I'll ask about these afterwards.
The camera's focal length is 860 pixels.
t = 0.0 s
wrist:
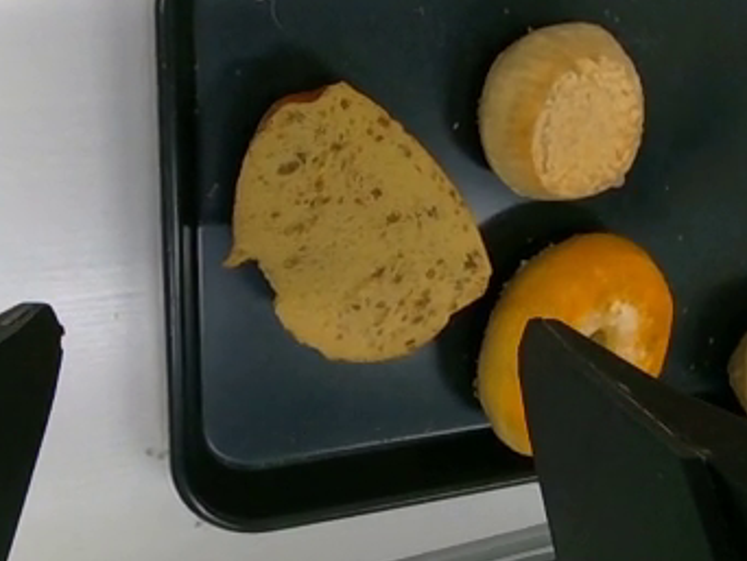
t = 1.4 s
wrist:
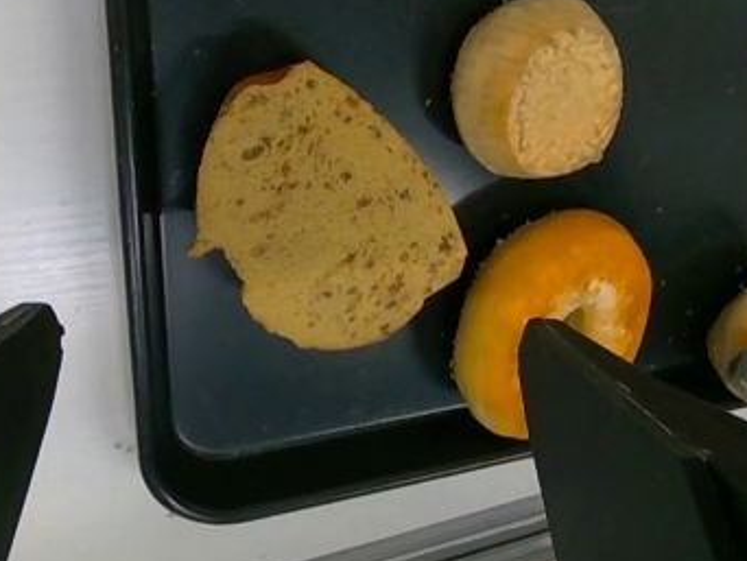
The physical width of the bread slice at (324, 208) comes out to 3.0 inches.
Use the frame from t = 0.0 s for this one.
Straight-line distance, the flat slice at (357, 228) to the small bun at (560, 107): 3.3 inches.
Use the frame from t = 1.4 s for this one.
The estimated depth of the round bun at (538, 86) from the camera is 11.4 inches.
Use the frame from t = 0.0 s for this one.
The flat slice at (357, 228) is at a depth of 12.1 inches.
